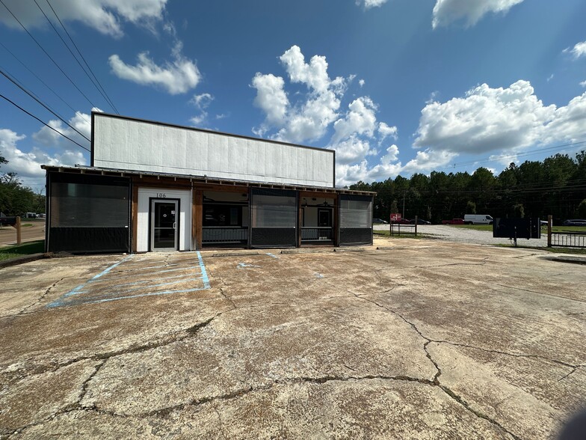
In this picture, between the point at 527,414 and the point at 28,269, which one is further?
the point at 28,269

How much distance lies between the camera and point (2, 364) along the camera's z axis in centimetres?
264

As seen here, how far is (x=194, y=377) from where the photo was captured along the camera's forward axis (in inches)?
95.5

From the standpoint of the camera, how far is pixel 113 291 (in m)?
5.20

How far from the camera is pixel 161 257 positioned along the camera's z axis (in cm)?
949

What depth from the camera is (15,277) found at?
6.19 m

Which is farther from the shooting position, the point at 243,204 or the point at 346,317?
the point at 243,204

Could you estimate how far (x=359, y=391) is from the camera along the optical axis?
2266mm

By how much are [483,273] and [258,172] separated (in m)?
12.8

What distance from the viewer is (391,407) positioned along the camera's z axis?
2.07m

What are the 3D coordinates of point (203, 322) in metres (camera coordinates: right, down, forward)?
(-1.34, 1.53, 3.70)

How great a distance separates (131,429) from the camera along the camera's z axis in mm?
1799

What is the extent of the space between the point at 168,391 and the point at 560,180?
271 ft

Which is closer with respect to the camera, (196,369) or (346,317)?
(196,369)

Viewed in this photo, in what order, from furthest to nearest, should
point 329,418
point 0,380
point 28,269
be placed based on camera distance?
point 28,269
point 0,380
point 329,418

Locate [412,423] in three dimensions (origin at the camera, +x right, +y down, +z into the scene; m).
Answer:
(0.92, 1.57, 1.90)

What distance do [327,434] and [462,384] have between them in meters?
1.50

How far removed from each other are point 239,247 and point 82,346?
378 inches

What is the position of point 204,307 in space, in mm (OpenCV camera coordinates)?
(-1550, 1524, 4324)

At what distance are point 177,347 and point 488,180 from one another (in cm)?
7971

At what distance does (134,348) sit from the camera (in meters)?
2.95

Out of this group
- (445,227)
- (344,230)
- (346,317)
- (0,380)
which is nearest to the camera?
(0,380)

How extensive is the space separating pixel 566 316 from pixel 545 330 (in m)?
1.05
